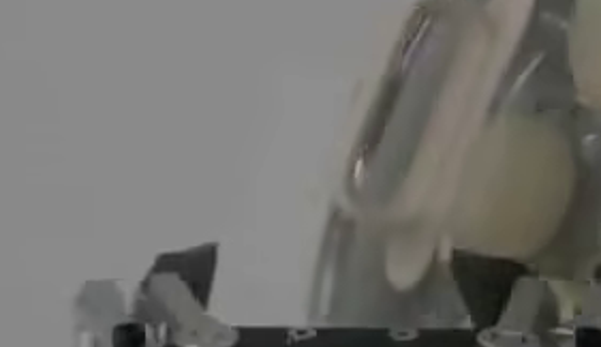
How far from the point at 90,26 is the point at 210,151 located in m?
0.138

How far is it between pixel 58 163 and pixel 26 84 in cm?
6.4

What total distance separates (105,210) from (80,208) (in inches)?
0.78

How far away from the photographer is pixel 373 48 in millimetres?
629

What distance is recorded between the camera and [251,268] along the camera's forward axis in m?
0.621

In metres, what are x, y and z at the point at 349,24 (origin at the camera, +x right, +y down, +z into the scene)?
(0.044, -0.132, 0.614)

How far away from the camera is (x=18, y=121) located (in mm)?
517

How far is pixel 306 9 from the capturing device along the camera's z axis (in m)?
0.594

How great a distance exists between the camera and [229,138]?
588 mm

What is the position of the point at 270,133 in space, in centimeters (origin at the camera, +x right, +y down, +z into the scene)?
(-2.6, -3.5, 60.2)

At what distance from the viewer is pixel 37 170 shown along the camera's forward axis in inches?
20.82

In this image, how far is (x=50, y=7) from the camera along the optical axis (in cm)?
51.2

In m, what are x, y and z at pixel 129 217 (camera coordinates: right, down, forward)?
(-0.135, 0.033, 0.564)

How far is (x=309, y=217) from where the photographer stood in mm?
634

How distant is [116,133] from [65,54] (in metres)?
0.072

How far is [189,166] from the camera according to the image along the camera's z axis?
578 millimetres
